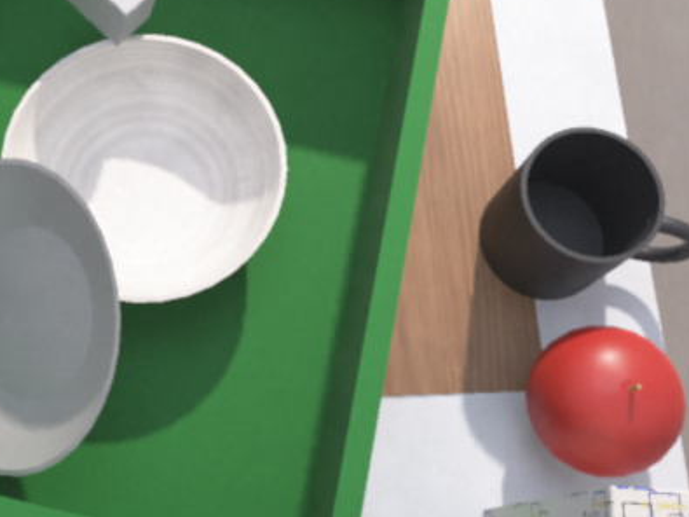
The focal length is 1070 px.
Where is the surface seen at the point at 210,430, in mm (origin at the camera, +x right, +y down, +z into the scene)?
(-79, 101, 630)

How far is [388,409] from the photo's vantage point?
2.142ft

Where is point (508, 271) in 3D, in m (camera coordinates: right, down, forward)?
(0.097, 0.007, 0.666)

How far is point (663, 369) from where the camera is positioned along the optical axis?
60.8cm

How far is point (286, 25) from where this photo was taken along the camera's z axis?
710 millimetres

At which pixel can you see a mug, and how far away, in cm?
(581,212), 70.1 cm

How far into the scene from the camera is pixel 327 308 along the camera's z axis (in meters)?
0.661

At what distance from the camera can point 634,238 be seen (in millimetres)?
642

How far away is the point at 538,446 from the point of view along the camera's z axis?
2.168 feet

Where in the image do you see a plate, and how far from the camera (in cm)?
(13, 317), 58.0 cm

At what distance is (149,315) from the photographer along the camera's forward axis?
64.3 cm

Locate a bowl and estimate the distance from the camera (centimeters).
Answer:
(159, 158), 66.7 centimeters

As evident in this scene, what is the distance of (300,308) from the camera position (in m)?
0.658
